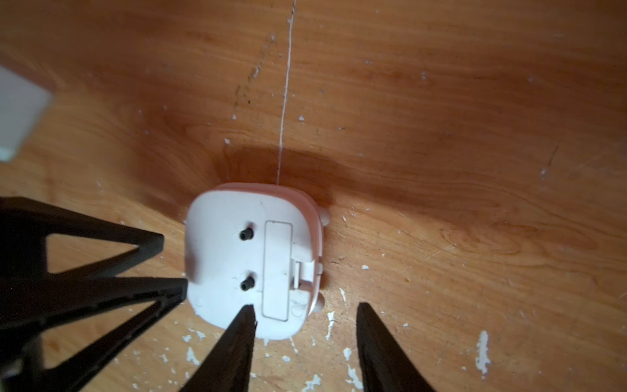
Does the closed cover seen at 277,268 lie on the left-hand or right-hand side of the gripper?
Answer: left
Compute the depth of the closed cover seen at 277,268 in camera coordinates.
Answer: 13.6 centimeters
